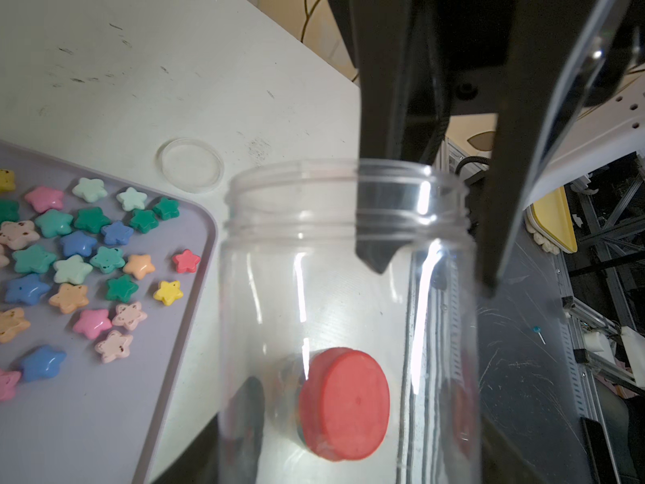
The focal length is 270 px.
- Is the lilac tray at (78,427) beyond where the jaws end up after a 3 centimeters advance along their pointing direction? Write 1 for yes and 0 for no.
= 1
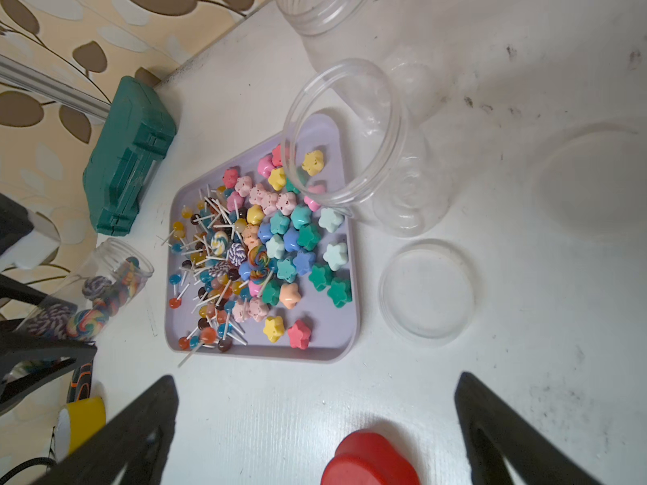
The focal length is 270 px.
- Is the lid at (425,287) beyond where the jaws end up after a 5.1 centimeters advance along their pointing direction? Write 1 for yes and 0 for no.
= 1
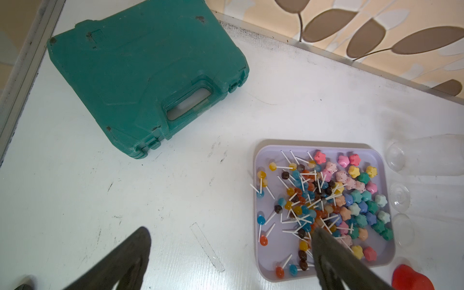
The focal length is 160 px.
- Is the lilac tray at (273,254) beyond where the jaws end up after a 20 centimeters advance along their pointing direction? Write 1 for yes and 0 for no.
= 0
